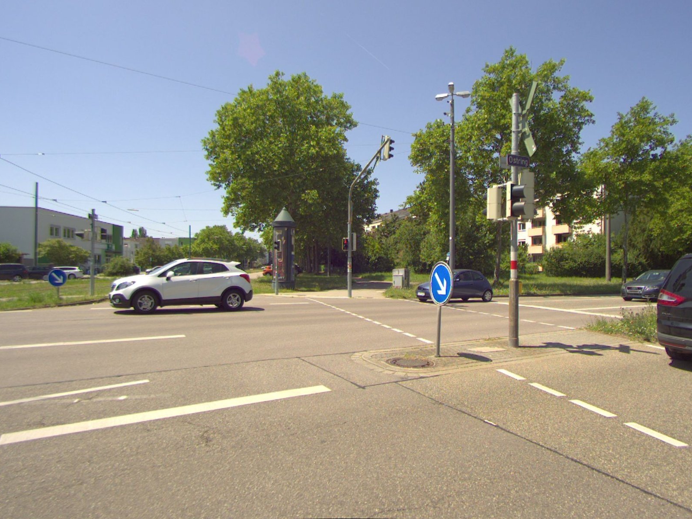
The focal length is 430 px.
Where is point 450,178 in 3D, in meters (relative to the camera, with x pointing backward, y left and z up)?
(-26.77, -6.59, 4.91)

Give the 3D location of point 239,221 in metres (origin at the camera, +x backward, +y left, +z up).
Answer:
(-39.66, 9.88, 3.41)

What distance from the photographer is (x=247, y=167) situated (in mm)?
31080

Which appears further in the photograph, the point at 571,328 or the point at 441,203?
the point at 441,203

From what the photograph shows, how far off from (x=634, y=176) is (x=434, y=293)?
109ft

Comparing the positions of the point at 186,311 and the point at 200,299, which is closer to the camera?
the point at 186,311

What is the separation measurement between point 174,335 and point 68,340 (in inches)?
67.0

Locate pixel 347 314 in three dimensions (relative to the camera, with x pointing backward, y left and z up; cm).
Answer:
(-1148, -5, -142)

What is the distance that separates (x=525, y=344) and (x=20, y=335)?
907 centimetres

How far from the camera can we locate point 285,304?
47.2 feet

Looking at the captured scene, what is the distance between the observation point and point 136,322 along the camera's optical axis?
9.82 m

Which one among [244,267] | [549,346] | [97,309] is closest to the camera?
[549,346]

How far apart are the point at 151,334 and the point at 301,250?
6705cm

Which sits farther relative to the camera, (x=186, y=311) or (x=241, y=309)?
(x=241, y=309)

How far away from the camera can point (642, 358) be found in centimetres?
631

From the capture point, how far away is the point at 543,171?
955 inches

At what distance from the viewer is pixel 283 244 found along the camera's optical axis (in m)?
28.2

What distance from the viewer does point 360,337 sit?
7808 millimetres

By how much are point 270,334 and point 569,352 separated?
5.16 m

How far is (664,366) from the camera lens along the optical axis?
230 inches

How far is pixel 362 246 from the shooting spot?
66.1 metres

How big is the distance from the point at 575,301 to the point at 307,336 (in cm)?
1156

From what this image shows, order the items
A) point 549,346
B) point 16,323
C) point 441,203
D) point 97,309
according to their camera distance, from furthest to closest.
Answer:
point 441,203, point 97,309, point 16,323, point 549,346
